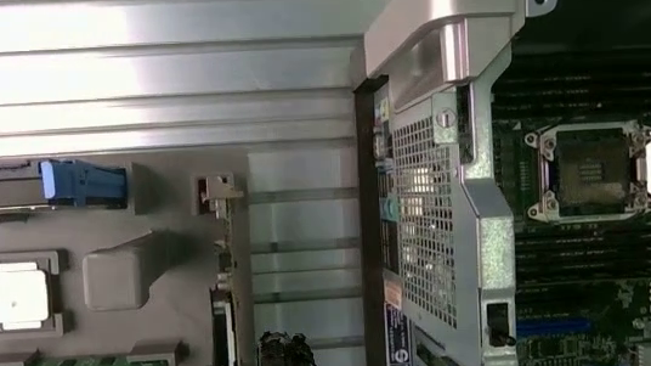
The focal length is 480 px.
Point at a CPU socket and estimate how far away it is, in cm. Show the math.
Location: (593, 179)
Edge pixels: (587, 124), (590, 222)
Apparent size = √((590 − 587)² + (222 − 124)²) = 98 px
Real size ≈ 7.5 cm
Distance from the camera = focal length × real size / apparent size = 480 × 7.5 / 98 = 36.7 cm
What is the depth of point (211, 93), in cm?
37.3
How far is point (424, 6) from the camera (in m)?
0.220
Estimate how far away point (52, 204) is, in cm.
22.1
